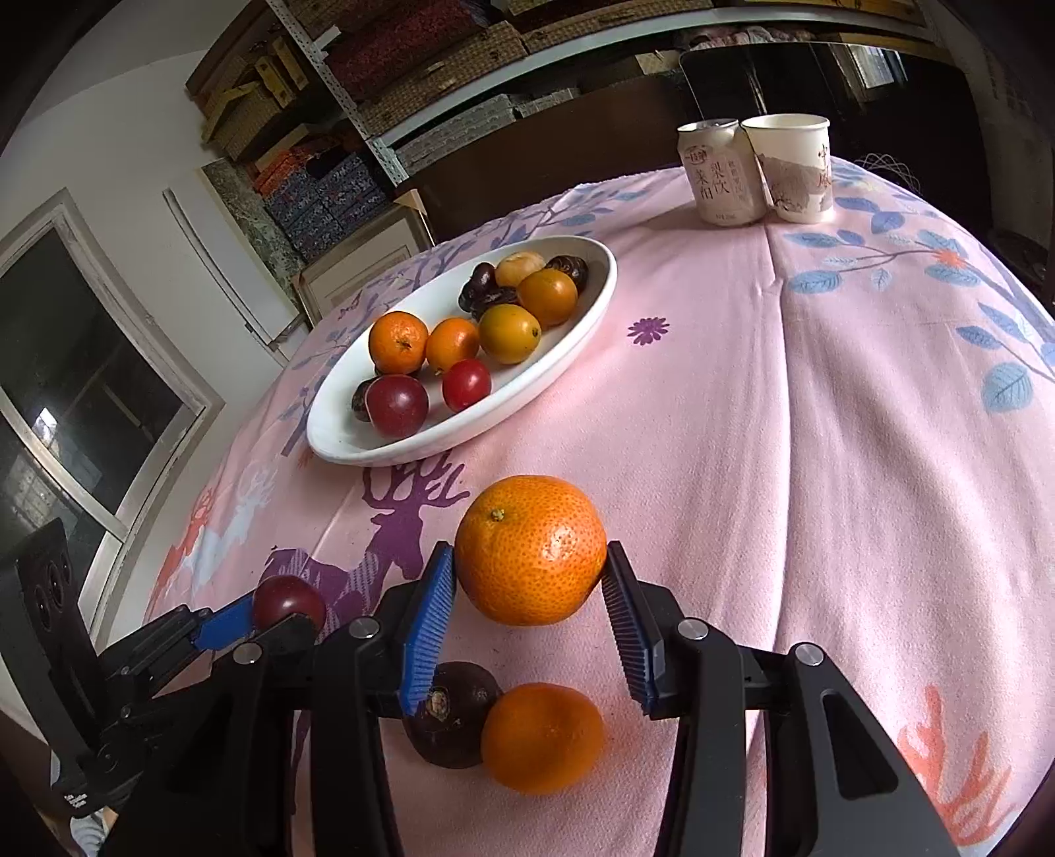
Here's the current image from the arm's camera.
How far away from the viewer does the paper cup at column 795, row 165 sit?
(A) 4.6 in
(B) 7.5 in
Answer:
B
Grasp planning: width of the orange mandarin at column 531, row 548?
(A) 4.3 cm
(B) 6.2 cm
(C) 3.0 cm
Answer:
A
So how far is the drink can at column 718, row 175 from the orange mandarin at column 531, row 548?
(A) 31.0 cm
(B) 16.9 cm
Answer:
A
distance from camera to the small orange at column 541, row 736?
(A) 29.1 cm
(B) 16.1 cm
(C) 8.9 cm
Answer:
C
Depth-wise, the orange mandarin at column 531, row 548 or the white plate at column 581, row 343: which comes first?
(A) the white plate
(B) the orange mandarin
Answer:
B
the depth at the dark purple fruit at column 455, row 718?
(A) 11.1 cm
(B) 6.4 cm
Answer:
A
